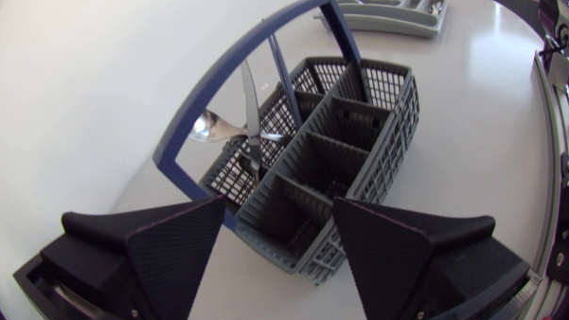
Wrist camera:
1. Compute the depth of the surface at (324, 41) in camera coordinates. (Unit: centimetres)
51.7 cm
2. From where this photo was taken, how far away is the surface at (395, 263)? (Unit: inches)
2.4 in
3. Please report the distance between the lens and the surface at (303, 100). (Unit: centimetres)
25.2 cm
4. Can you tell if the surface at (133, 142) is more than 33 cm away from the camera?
yep
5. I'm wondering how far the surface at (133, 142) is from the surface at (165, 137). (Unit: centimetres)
60.6 cm
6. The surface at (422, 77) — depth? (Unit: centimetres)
30.7 cm
